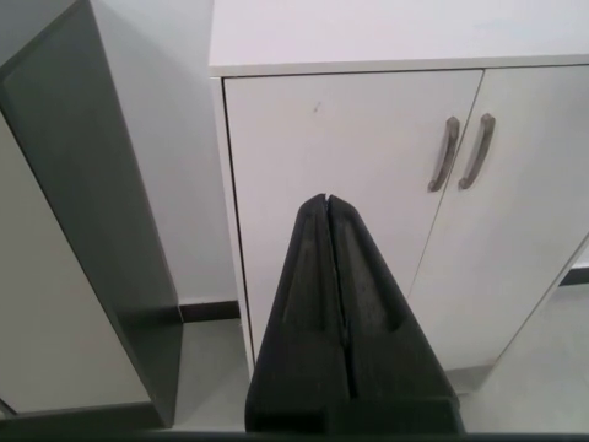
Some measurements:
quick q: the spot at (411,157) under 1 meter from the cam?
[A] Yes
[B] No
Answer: A
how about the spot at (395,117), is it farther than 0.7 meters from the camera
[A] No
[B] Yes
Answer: A
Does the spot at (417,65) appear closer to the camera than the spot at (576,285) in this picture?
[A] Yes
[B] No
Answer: A
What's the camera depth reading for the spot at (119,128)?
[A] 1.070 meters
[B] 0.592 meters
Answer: B
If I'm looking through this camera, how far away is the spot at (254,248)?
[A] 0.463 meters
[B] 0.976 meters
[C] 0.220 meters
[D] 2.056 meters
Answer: A
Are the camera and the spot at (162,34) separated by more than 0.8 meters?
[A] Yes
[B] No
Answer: B
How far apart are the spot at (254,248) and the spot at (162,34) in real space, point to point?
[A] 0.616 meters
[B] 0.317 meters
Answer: B
